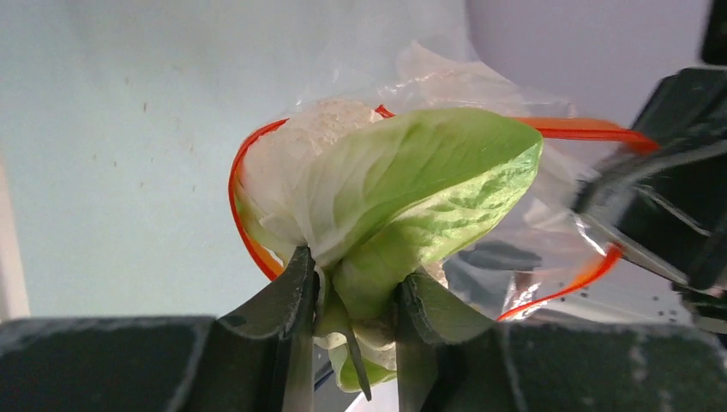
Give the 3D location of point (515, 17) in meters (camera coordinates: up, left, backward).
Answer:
(0.347, -0.275, -0.674)

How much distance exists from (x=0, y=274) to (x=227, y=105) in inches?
6.79

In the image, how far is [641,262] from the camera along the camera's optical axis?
0.17 metres

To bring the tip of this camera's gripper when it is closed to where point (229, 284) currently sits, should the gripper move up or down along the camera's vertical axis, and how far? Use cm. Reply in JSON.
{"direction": "down", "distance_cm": 4.4}

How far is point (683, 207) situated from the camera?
16.9cm

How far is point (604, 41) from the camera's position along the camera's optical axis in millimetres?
611

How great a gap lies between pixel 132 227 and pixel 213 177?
0.219 ft

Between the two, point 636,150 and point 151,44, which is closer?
point 636,150

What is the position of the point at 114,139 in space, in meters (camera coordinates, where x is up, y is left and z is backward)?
(0.042, 0.157, -0.228)

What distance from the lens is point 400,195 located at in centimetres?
10.0

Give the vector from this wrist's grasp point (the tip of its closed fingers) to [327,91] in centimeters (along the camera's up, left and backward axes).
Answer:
(13.8, 3.9, -23.3)

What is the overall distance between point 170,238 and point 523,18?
2.276ft

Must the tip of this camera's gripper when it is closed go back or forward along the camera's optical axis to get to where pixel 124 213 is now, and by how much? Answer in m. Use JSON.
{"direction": "forward", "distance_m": 0.085}

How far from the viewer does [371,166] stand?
0.10 meters

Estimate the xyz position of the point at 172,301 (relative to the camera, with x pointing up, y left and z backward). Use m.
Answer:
(-0.068, 0.139, -0.262)

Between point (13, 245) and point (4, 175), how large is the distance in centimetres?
3.7

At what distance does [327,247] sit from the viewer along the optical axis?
0.10 metres

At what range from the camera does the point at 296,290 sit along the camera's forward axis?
0.09 metres

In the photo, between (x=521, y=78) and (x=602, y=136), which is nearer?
(x=602, y=136)

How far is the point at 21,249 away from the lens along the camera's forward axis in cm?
19.5

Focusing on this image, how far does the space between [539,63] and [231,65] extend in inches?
23.39

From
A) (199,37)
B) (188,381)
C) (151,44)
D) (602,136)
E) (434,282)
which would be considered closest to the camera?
(188,381)

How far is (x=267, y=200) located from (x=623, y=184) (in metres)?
0.14

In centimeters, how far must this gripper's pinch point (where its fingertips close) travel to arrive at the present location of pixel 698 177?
15.8

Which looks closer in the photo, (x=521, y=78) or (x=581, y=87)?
(x=581, y=87)

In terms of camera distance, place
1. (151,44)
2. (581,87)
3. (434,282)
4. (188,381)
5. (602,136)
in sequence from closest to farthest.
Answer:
(188,381) → (434,282) → (602,136) → (151,44) → (581,87)

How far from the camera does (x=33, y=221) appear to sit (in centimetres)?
19.8
